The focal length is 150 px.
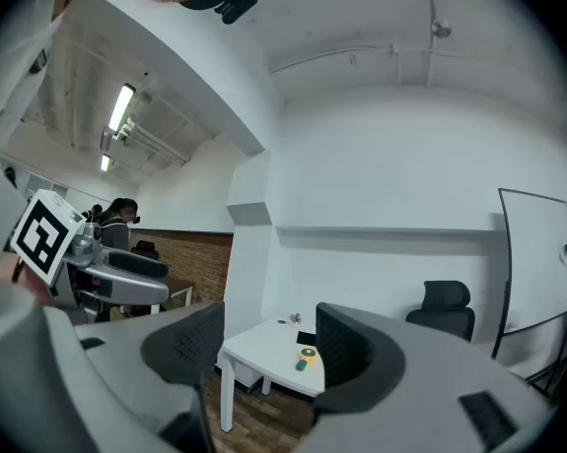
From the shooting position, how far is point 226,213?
1508mm

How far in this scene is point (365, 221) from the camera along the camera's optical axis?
2.929 feet

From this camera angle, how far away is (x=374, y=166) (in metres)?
0.950

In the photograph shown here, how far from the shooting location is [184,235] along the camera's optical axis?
1.984 meters

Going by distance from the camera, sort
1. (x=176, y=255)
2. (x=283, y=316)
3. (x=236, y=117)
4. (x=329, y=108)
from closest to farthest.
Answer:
(x=236, y=117) < (x=283, y=316) < (x=329, y=108) < (x=176, y=255)

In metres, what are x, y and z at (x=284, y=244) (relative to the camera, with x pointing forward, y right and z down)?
(1.257, 0.009, 0.155)

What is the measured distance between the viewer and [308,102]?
4.617 feet

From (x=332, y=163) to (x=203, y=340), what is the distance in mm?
1243

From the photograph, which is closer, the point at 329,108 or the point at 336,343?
the point at 336,343

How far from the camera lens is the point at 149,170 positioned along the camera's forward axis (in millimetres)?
3176

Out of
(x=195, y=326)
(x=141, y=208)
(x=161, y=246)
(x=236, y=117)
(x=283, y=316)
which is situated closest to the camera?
(x=195, y=326)

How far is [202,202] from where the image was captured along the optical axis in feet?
5.769

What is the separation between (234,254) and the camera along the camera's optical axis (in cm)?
123.5

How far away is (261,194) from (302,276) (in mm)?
696

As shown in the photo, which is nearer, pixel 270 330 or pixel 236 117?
pixel 270 330

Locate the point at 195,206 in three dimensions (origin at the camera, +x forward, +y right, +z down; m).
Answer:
(1.807, -1.178, -0.279)

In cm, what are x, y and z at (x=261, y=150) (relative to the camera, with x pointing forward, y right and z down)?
(120.7, -18.2, -66.6)

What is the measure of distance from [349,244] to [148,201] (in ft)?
14.566

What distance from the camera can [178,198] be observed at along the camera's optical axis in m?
2.112

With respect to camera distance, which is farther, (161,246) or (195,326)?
(161,246)

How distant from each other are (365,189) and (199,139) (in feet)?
8.980

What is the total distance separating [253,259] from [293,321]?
1.769 feet

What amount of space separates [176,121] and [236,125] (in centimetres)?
184.9
